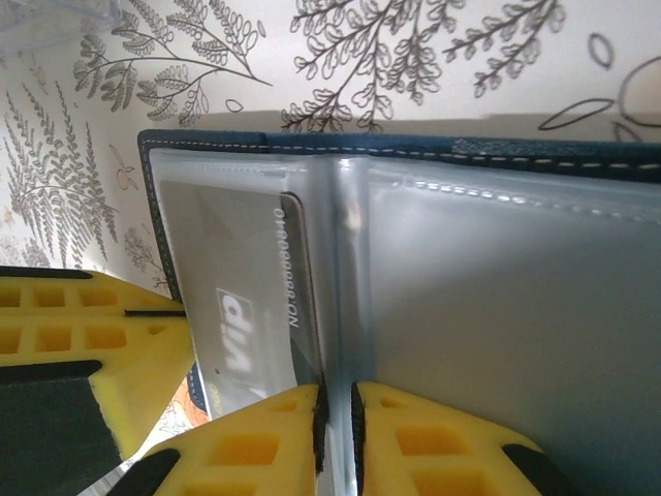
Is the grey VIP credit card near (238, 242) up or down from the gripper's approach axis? up
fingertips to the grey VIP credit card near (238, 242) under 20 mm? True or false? false
